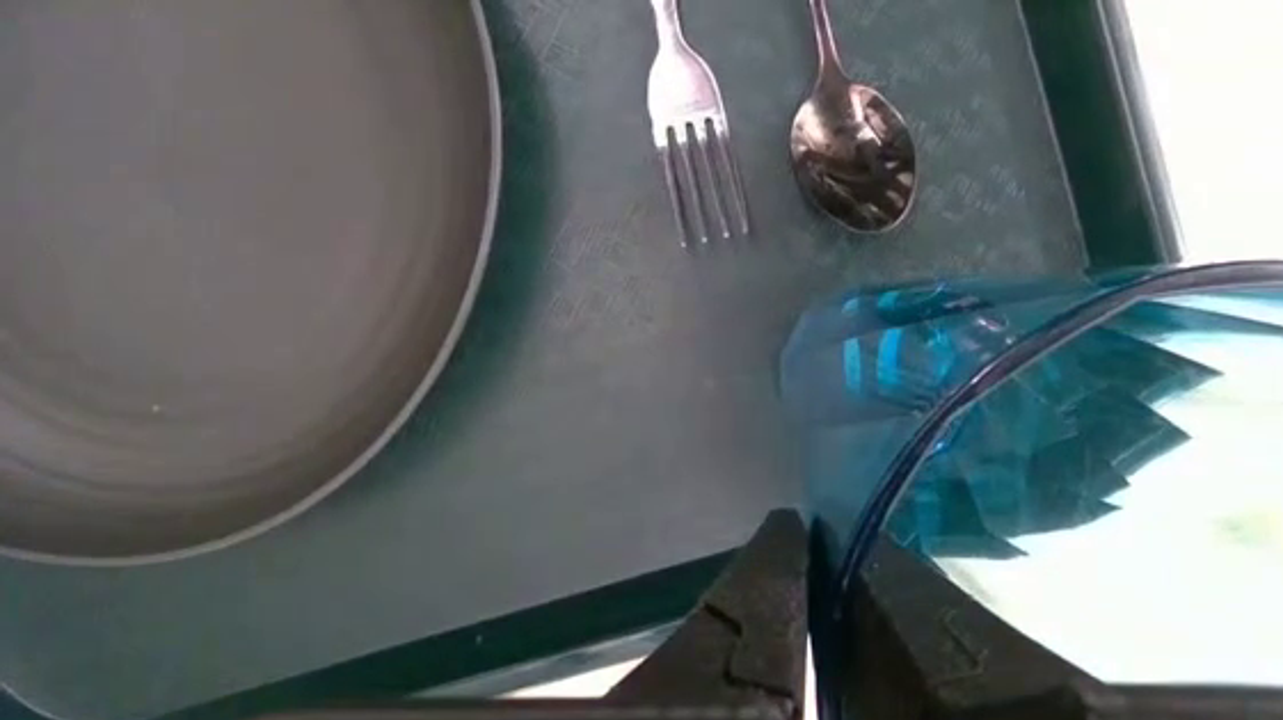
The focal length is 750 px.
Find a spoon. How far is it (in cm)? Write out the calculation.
Pixel: (851, 133)
Edge pixels: (797, 116), (899, 116)
Size in pixels = 899 - 797 = 102 px
Actual size: about 3.4 cm
Depth = focal length * actual size / size in pixels = 750 * 3.4 / 102 = 25.0 cm
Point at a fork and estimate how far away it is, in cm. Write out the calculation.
Pixel: (682, 94)
Edge pixels: (651, 128), (723, 112)
Size in pixels = sqrt((723 - 651)^2 + (128 - 112)^2) = 74 px
Actual size: about 2.4 cm
Depth = focal length * actual size / size in pixels = 750 * 2.4 / 74 = 24.3 cm
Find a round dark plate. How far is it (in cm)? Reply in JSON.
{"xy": [252, 140], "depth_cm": 25.0}
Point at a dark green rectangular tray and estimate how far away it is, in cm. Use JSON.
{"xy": [527, 538], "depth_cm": 26.4}
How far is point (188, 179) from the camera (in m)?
0.251
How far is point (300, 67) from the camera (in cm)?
24.7
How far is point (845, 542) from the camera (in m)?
0.090
